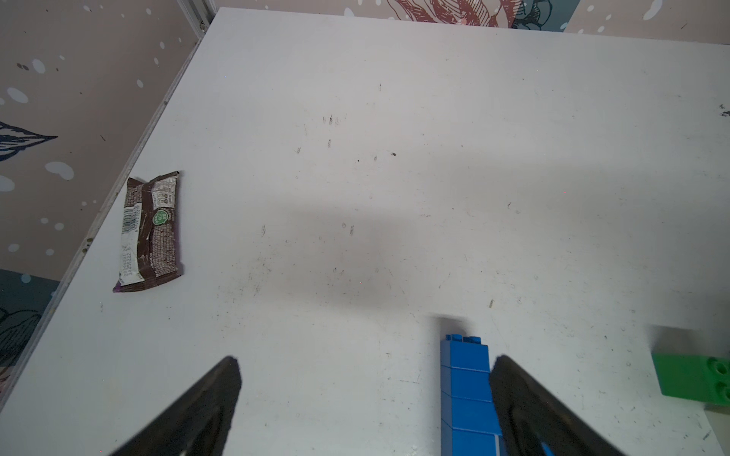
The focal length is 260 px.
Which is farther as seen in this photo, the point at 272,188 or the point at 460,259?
the point at 272,188

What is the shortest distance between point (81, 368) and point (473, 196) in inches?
16.71

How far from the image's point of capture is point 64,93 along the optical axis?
0.301 metres

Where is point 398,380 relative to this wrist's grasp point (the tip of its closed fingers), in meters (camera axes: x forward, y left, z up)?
(0.135, -0.032, -0.083)

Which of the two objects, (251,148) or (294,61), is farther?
(294,61)

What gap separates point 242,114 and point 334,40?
0.189m

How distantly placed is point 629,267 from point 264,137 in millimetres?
440

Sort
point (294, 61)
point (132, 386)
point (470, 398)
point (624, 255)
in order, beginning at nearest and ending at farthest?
1. point (470, 398)
2. point (132, 386)
3. point (624, 255)
4. point (294, 61)

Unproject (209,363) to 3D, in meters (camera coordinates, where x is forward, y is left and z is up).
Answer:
(0.237, 0.142, -0.123)

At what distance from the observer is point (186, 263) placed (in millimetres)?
273

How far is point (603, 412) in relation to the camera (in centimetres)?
22.0

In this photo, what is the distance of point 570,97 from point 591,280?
247 millimetres

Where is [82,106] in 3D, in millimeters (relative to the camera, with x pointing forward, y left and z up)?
(319, 350, 135)

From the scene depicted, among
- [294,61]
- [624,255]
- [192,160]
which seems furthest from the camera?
[294,61]

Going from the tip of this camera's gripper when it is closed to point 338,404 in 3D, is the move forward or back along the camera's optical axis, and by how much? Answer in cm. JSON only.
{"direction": "forward", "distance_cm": 12.9}

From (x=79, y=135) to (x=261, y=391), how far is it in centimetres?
37.0

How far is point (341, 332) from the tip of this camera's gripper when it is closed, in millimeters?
160

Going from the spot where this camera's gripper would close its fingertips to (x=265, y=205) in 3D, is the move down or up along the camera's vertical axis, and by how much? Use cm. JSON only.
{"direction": "up", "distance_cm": 7.0}

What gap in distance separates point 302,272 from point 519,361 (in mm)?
222

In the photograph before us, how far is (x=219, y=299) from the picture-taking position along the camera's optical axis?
0.259 m

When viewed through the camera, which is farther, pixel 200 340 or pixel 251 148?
pixel 251 148

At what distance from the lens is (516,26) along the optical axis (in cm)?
43.9

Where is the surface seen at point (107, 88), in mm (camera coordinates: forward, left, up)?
(345, 345, 169)

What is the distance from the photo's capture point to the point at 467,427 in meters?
0.191

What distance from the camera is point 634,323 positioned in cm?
24.7

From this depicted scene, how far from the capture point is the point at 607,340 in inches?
9.52

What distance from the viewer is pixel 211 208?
298 mm
